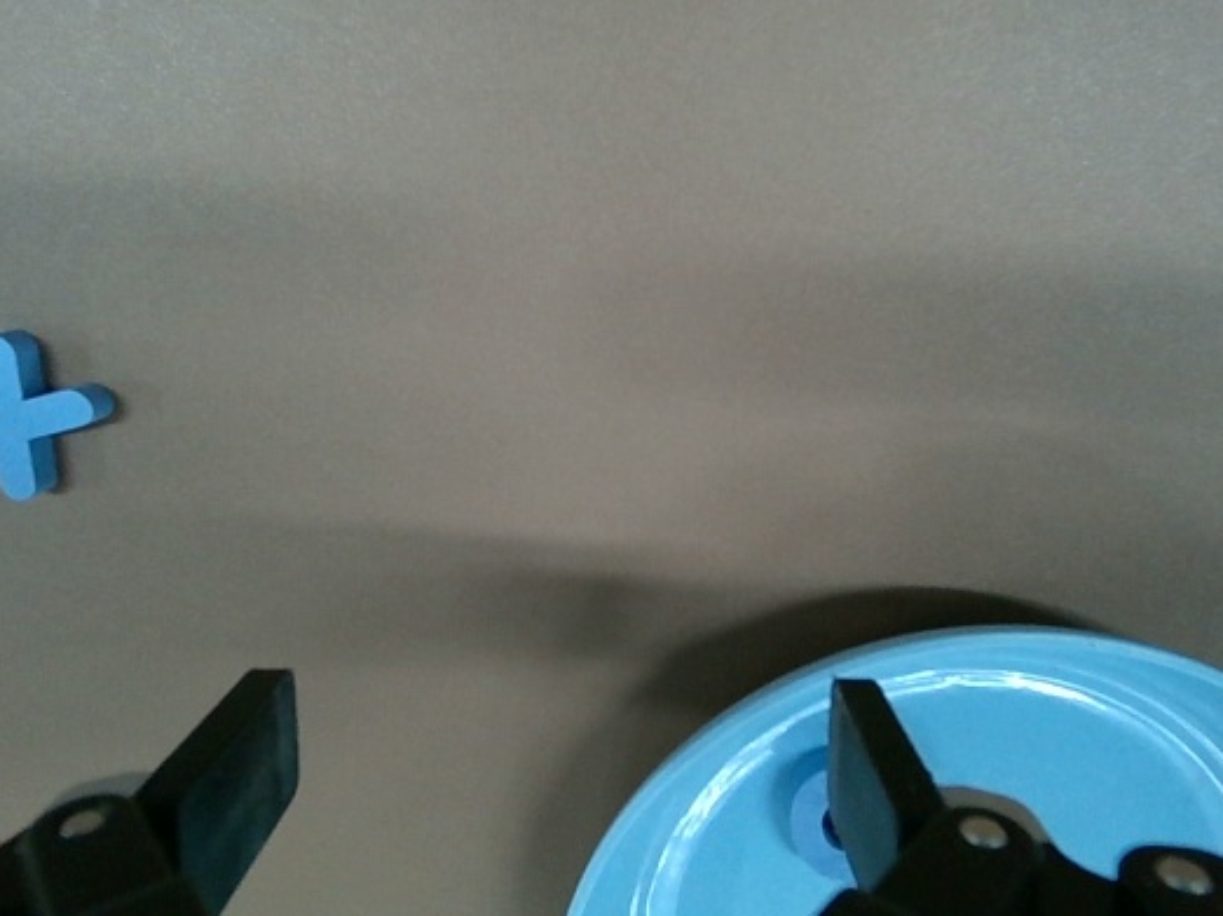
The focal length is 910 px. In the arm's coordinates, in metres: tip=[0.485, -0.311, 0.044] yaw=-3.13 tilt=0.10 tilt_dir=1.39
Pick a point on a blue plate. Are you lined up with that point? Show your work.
Blue plate: at (1132, 743)
Spot straight below the gripper: (581, 599)
Gap right in the picture ≈ 0.130 m
Gap up in the picture ≈ -0.035 m
Picture right, in the arm's axes = (cos(yaw), sin(yaw)) = (cos(-3.13), sin(-3.13)) = (-1.000, -0.012)
Picture up, in the arm's axes = (-sin(yaw), cos(yaw)) = (0.012, -1.000)
Move = gap right × picture right + gap up × picture up = 0.130 × (-1.000, -0.012) + (-0.035) × (0.012, -1.000) = (-0.130, 0.033) m
Target = tip + move = (0.485, -0.311) + (-0.130, 0.033) = (0.355, -0.278) m
Distance to move = √((-0.130)² + 0.033²) = 0.134 m
Lined up (within 0.02 m)? 0.134 ≥ 0.02, so no
